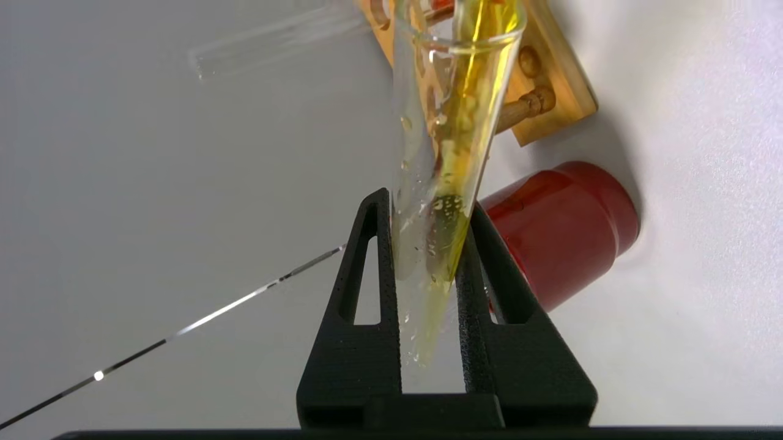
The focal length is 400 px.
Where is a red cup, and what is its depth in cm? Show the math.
Position in the image: (564, 216)
Edges: (538, 172), (599, 276)
Span in the image = sqrt((599 - 538)^2 + (276 - 172)^2) = 121 px
Actual span: about 7.2 cm
Distance from the camera = focal length * actual span / span in the image = 400 * 7.2 / 121 = 23.8 cm
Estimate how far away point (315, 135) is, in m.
0.41
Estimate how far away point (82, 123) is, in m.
0.36
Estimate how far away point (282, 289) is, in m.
0.40
